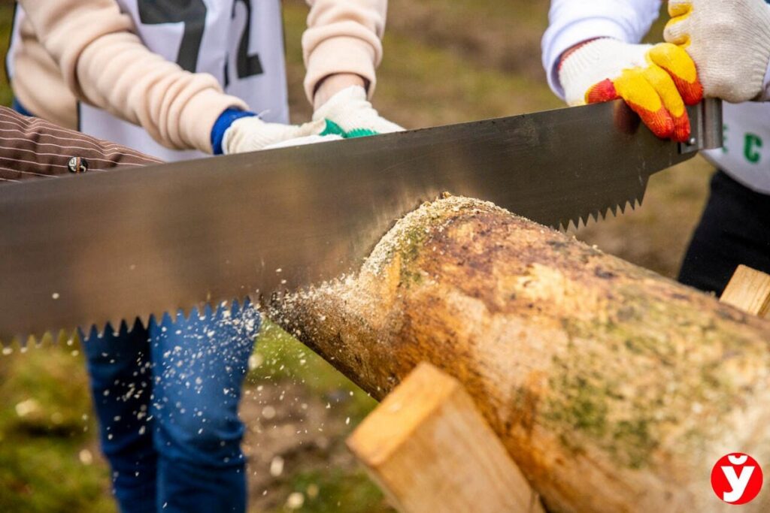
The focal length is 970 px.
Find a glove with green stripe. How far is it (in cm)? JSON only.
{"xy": [353, 116], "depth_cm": 115.5}
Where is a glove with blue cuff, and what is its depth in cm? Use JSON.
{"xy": [259, 133], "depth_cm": 115.6}
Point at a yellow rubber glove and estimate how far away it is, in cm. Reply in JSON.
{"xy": [635, 82], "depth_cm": 111.0}
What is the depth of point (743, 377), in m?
0.792
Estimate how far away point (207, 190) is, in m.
0.947
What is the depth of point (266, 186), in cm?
96.4
